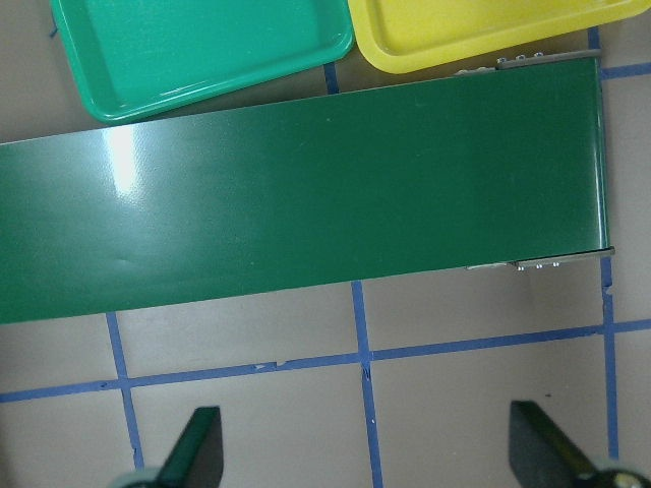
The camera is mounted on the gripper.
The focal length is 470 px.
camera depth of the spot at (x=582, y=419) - 47.3 centimetres
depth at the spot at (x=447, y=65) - 42.2 centimetres
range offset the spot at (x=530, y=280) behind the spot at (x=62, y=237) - 6.4 centimetres
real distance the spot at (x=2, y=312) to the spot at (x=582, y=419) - 54.8 centimetres
